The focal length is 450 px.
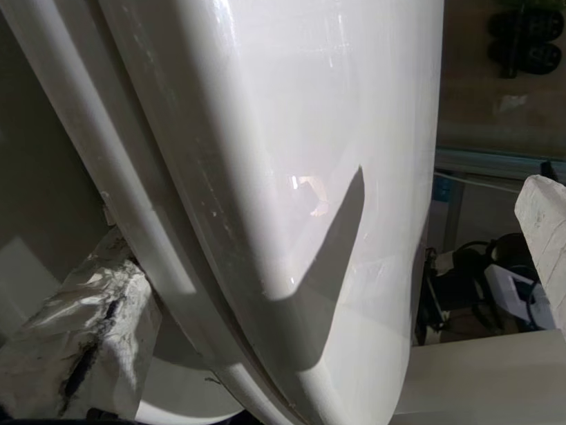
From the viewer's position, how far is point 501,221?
116.5 centimetres

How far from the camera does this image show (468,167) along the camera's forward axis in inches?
46.23

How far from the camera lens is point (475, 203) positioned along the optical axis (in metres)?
1.172

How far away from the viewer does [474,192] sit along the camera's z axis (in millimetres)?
1169

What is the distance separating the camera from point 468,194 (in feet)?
3.849

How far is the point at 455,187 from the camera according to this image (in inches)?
46.43
